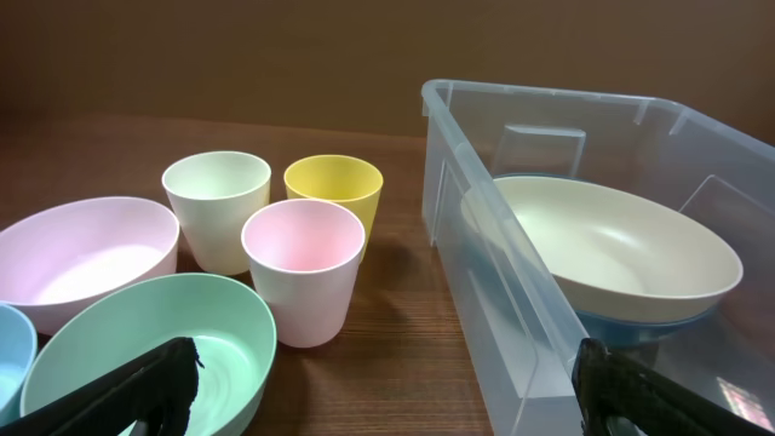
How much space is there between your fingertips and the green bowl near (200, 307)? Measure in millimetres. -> 211 mm
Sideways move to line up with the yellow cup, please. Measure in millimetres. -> Left: 47 mm
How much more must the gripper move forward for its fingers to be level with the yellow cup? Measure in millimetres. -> 252 mm
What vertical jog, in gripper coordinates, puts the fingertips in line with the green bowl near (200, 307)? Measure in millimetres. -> Down: 96 mm
